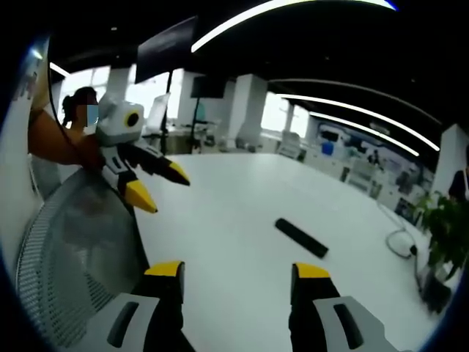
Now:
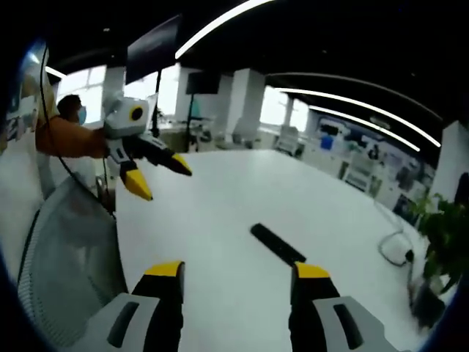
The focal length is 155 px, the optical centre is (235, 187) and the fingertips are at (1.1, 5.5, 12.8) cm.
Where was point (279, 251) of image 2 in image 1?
[304, 242]
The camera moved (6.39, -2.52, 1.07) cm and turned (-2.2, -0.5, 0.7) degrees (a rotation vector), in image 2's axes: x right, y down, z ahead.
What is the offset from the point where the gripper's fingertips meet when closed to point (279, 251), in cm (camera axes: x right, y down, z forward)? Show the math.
Same point in image 1: (304, 242)
Lens distortion: too large to triangulate
Estimated depth ≈ 30.1 cm
Right of the camera ≈ 9.3 cm
Down from the camera ≈ 13.5 cm
Offset = (right, down, depth) − fingertips = (9.3, 13.5, 30.1) − (1.1, 5.5, 12.8) = (8.2, 8.0, 17.3) cm
Between the fingers? no
